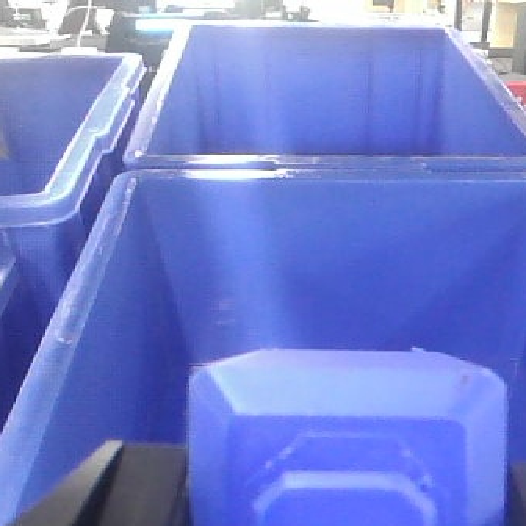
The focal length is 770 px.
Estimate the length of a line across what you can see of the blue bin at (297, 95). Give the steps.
Physical size ≈ 34.3 cm
Edges: (149, 95), (512, 97)
Apparent size = √((512 - 149)² + (97 - 95)²) = 363 px
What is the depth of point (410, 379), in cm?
10.0
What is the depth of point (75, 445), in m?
0.38
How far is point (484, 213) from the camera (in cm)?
59.5
